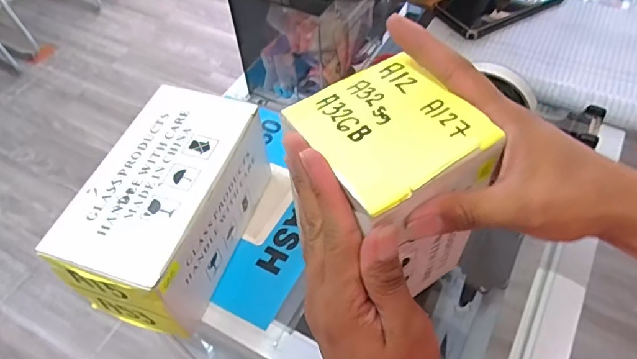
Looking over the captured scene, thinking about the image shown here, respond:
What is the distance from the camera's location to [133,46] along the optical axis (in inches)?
84.74

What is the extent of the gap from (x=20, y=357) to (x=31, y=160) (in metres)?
0.771

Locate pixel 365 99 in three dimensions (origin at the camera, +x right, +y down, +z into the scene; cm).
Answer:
(2.8, -4.8, 28.4)

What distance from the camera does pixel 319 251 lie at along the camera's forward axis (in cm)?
26.6

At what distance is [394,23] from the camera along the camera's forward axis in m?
0.281

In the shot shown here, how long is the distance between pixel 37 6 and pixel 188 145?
7.908 feet

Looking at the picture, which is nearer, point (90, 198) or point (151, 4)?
point (90, 198)

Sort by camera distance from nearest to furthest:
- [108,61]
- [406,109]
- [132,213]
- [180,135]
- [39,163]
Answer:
[406,109] → [132,213] → [180,135] → [39,163] → [108,61]

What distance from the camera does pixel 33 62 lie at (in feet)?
6.735

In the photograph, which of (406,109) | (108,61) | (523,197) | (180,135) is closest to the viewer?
(523,197)

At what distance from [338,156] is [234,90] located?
309 mm

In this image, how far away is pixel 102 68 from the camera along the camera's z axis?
208.6cm

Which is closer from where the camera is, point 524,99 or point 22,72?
point 524,99

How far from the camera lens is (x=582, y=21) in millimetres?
572

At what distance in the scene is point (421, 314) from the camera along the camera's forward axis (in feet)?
0.853

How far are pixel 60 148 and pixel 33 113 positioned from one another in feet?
0.602

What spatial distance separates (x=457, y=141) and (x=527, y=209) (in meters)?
0.051

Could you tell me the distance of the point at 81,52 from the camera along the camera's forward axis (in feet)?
6.929

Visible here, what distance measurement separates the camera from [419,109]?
0.910ft

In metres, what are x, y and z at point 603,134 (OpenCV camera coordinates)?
(0.289, -0.046, 0.477)

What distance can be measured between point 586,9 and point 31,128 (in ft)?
6.463

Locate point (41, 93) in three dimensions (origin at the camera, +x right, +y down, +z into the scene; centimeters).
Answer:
(-115.2, -35.8, 195.9)

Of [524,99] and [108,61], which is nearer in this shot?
[524,99]
